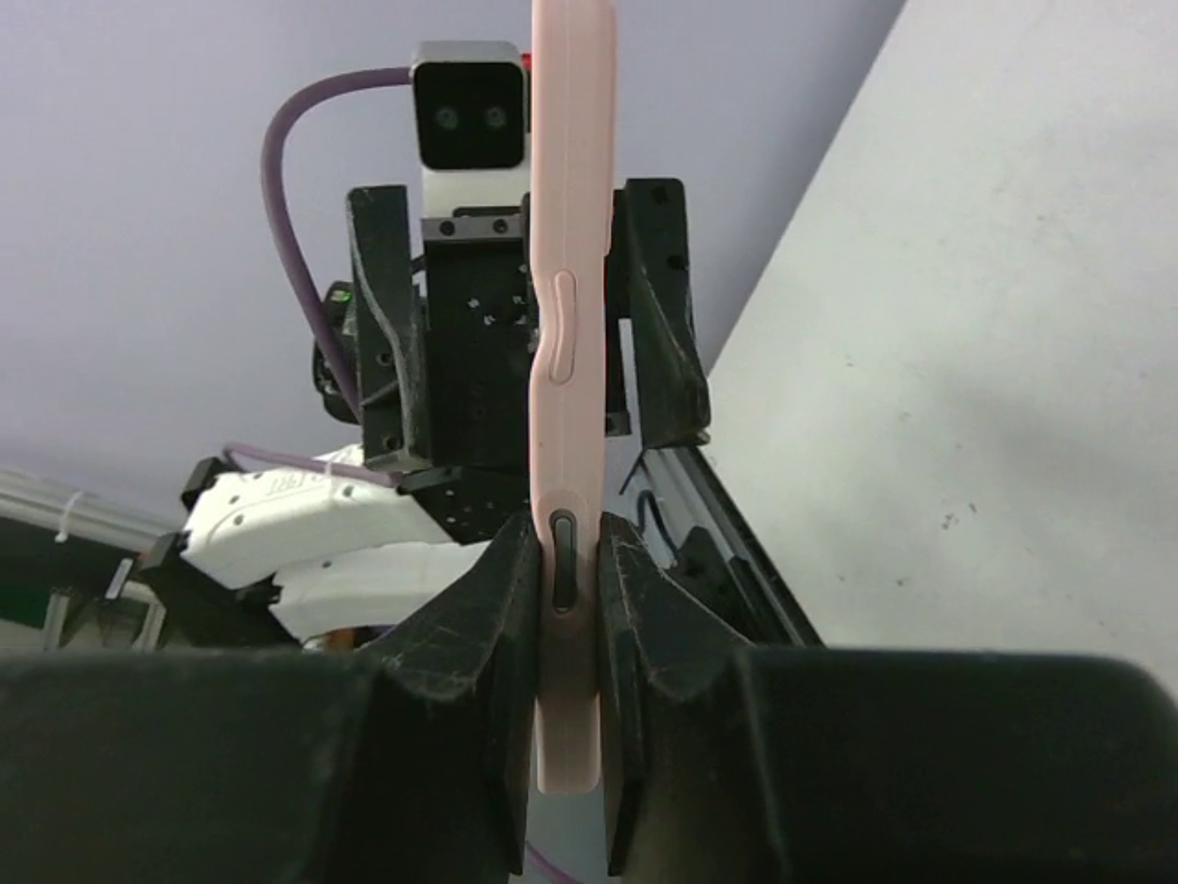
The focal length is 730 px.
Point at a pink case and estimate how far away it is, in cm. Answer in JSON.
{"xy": [575, 32], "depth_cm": 10.3}
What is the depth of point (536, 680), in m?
0.12
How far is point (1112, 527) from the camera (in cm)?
30.0
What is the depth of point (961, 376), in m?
0.41
